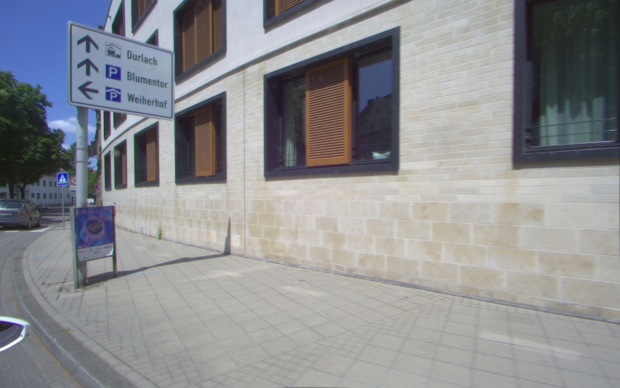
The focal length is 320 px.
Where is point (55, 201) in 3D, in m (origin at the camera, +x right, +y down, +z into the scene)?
(-63.71, 0.40, 79.18)

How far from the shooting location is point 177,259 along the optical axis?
23.4 ft

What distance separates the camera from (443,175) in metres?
4.42

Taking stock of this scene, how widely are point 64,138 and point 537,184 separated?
186ft

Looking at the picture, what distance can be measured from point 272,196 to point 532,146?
4471mm

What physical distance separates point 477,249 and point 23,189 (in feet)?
246

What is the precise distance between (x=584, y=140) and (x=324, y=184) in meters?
3.67

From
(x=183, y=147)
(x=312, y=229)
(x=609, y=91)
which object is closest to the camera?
(x=609, y=91)

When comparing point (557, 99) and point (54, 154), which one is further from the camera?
point (54, 154)

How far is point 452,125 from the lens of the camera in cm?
433

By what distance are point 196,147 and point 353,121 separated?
5363mm

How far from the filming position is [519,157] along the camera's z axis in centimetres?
383

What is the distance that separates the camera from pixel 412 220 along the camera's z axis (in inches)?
185

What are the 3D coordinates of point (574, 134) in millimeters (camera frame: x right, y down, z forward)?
(3370, -796, 4047)

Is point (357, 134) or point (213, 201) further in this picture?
point (213, 201)

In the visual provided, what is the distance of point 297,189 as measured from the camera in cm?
614

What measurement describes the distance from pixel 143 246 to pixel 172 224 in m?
1.21

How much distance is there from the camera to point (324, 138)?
592 cm

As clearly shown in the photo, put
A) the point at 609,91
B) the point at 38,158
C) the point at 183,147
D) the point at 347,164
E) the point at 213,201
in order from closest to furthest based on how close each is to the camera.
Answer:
the point at 609,91, the point at 347,164, the point at 213,201, the point at 183,147, the point at 38,158

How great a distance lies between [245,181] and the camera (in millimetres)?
7193

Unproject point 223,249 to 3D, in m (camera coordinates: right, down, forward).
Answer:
(-2.17, 1.19, 7.91)

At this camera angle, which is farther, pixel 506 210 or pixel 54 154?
pixel 54 154

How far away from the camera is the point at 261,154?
6800 mm
